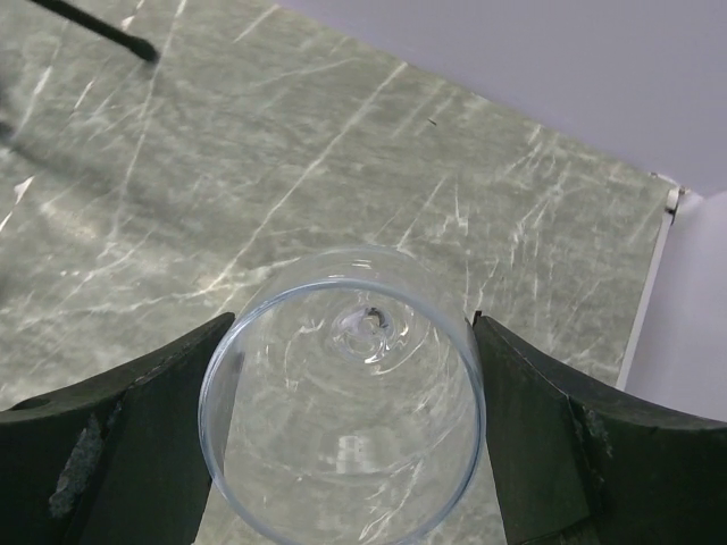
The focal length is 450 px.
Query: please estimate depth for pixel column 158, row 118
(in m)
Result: 0.438 m.
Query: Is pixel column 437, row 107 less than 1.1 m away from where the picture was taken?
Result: Yep.
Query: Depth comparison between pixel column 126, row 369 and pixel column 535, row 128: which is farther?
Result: Pixel column 535, row 128.
